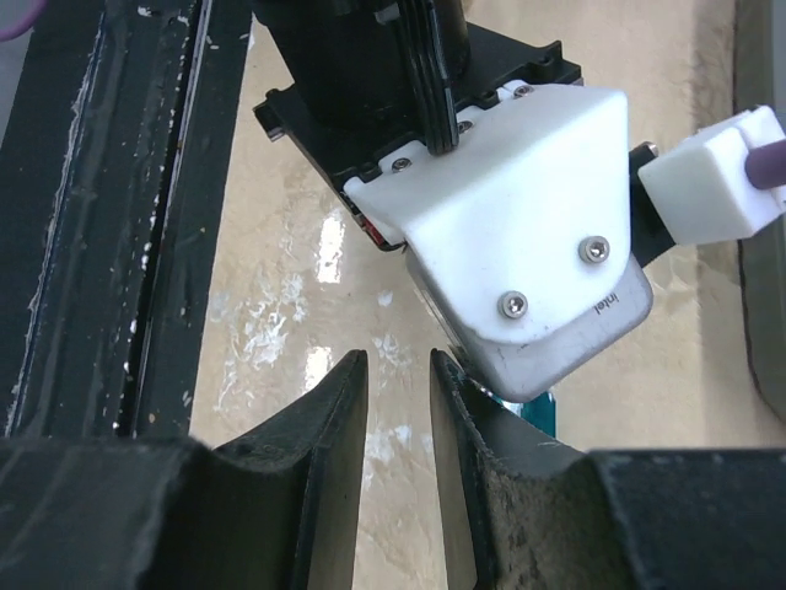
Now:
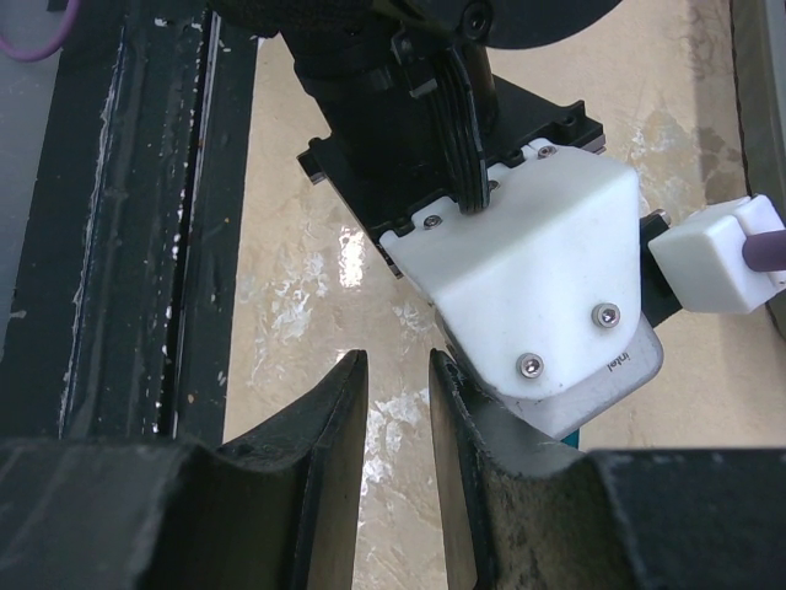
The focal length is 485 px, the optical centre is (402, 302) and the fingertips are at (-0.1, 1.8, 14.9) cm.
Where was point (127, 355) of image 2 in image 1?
[84, 370]
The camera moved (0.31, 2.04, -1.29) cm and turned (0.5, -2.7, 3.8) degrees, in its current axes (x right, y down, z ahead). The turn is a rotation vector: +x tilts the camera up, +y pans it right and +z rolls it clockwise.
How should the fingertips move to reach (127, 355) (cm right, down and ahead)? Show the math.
Same point in image 1: (84, 370)
Lens distortion: small
Corrected for the turn = (84, 370) rotated by (-0.5, 2.7, -3.8) degrees = (120, 392)
Shift in y = 392 − 355 = 37 px
Pixels from centre = 392 − 302 = 90 px
Depth = (focal length × move down − pixels from centre × move ahead) / shift = (485 × 2.04 − 90 × (-1.29)) / 37 = (989.4 − (-116.1)) / 37 = 1105.5 / 37 = 29.9 cm
Right of the camera ≈ -17.2 cm
Down from the camera ≈ 3.3 cm
Offset = (right, down, depth) − fingertips = (-17.2, 3.3, 29.9) − (-0.1, 1.8, 14.9) = (-17.1, 1.5, 15.0) cm
If I closed now, would that point be between the fingertips? no
